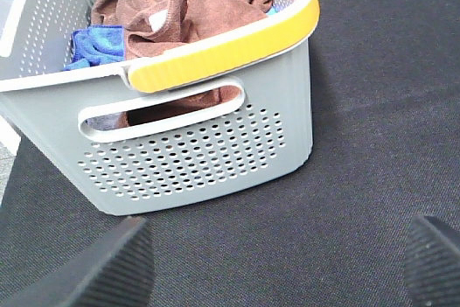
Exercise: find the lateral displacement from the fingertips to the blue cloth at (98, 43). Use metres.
0.194 metres left
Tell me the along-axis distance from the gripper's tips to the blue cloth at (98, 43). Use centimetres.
38.8 centimetres
